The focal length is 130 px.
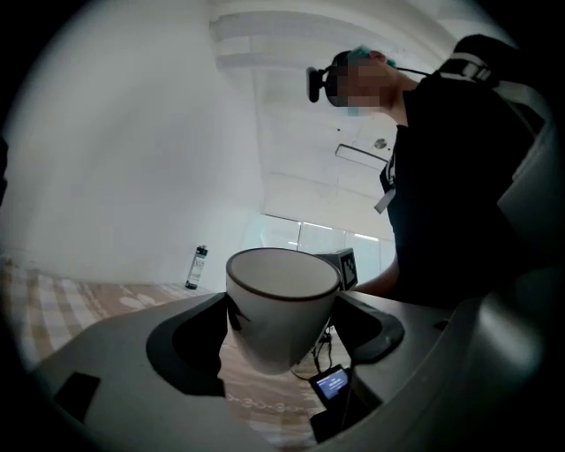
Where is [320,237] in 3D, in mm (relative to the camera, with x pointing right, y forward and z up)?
(940, 3175, -315)

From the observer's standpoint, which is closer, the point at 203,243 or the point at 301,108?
the point at 203,243

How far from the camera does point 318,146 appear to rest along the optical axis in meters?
2.166

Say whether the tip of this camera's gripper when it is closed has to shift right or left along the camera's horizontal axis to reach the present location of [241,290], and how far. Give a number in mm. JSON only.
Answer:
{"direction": "left", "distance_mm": 34}

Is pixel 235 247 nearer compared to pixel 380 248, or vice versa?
pixel 235 247

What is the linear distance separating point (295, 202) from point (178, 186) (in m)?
2.697

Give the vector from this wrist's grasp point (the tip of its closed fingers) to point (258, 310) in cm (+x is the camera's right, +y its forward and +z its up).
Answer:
(-2.3, -3.4, -0.1)

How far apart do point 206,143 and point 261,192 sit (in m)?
1.904

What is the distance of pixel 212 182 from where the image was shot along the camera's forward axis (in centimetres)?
84.3

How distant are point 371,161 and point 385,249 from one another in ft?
9.028

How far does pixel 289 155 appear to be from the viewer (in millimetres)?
2518

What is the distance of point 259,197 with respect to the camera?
2.485 metres

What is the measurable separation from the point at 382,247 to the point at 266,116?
416.5 cm

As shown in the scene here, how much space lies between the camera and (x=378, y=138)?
5.340 feet

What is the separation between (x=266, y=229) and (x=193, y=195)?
249.8cm

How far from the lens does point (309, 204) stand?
10.247 ft

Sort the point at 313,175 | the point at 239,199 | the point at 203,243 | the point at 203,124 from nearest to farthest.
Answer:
1. the point at 203,124
2. the point at 203,243
3. the point at 239,199
4. the point at 313,175

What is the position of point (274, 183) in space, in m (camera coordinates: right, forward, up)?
(-0.175, 3.053, 0.989)

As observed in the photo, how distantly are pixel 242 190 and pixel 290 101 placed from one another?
57.97 inches

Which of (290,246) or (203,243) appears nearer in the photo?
(203,243)

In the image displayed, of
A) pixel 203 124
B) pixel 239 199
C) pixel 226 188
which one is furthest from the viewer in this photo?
pixel 239 199

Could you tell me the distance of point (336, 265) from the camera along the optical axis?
17.6 cm

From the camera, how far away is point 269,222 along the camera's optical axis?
10.390 feet

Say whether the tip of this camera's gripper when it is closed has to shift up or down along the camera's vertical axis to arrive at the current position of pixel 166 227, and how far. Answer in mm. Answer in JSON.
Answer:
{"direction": "up", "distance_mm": 43}

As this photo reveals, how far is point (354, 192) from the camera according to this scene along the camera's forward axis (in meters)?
3.204

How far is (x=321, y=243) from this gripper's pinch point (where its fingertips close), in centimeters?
322.8

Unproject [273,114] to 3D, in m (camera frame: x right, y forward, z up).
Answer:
(-0.142, 1.718, 1.723)
